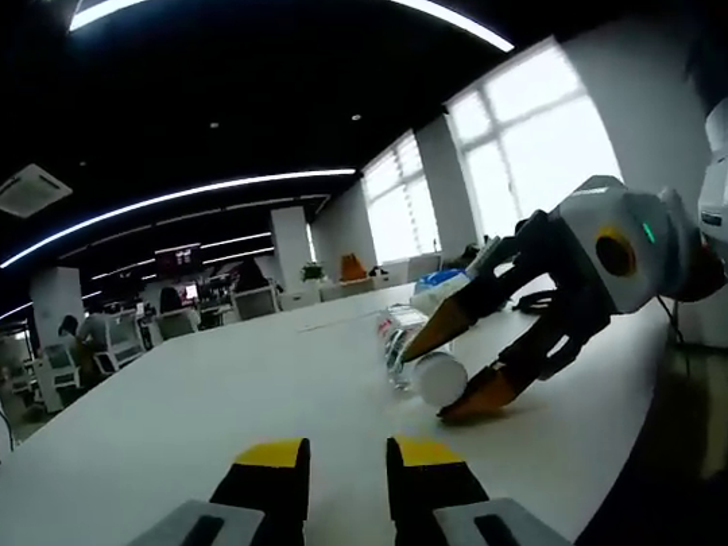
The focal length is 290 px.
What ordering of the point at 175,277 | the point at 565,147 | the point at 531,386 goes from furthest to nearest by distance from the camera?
the point at 175,277 > the point at 565,147 > the point at 531,386

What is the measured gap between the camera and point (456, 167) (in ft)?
10.262

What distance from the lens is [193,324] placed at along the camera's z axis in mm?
2413

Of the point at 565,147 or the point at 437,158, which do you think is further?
the point at 437,158

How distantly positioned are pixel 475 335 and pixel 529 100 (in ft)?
9.422

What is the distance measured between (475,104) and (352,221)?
3.332m

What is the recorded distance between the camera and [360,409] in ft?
0.709

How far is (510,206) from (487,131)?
883mm

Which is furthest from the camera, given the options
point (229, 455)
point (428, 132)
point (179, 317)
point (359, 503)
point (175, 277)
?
point (428, 132)

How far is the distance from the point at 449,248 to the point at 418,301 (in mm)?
3272

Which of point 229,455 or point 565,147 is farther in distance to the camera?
point 565,147

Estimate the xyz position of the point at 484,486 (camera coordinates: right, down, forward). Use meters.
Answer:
(0.061, 0.103, 0.102)

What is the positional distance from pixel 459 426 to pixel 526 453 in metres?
0.055

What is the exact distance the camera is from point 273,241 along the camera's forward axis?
5356mm

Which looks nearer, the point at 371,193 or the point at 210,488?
the point at 210,488

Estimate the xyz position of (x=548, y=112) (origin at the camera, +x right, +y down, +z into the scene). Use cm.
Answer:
(169.1, -154.2, 192.4)

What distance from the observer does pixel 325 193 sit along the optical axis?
5.576 m

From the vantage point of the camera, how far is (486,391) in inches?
6.13

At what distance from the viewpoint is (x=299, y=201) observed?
558.3 cm

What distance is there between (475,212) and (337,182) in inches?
121.50

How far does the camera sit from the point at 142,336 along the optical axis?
2261 mm

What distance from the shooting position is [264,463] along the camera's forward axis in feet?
0.251

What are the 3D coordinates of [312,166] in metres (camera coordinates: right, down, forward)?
(-0.846, -1.780, 4.448)
